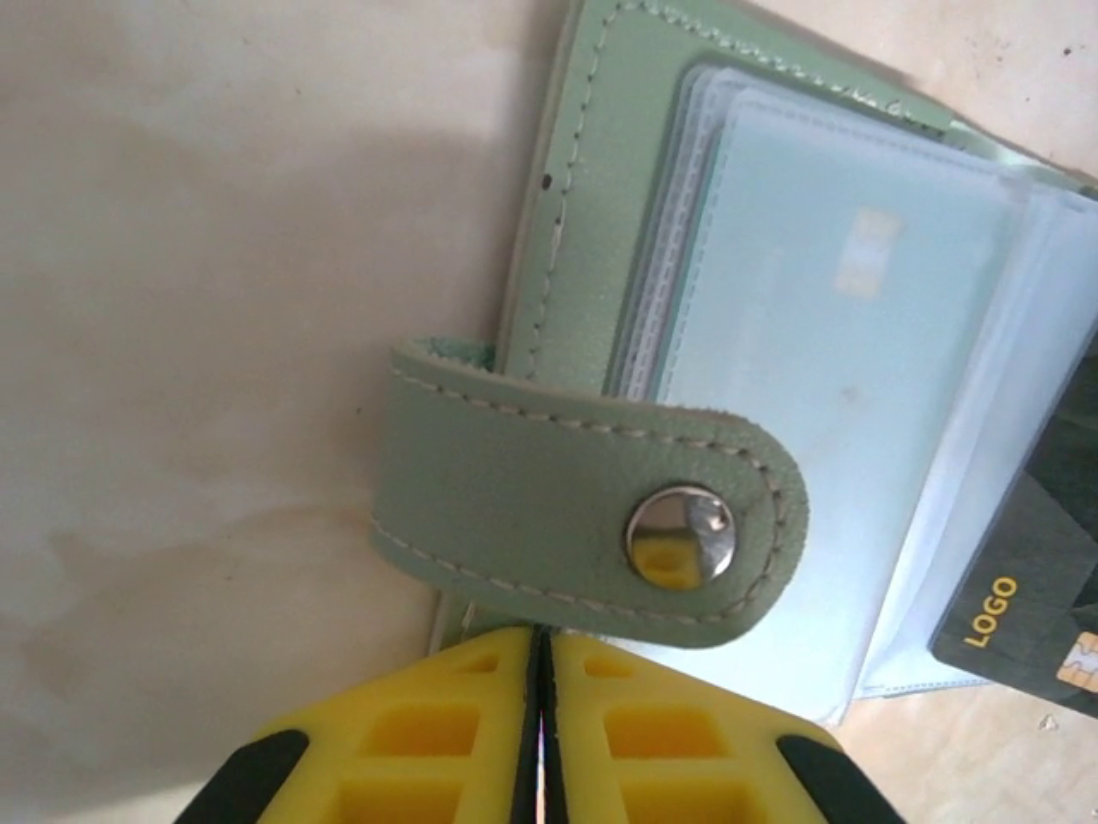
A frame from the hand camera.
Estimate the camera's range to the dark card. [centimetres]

Approximately 13.1 cm.

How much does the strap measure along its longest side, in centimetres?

Around 4.1 cm long.

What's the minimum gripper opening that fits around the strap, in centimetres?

The strap: about 2.2 cm.

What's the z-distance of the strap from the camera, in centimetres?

The depth is 6.2 cm.

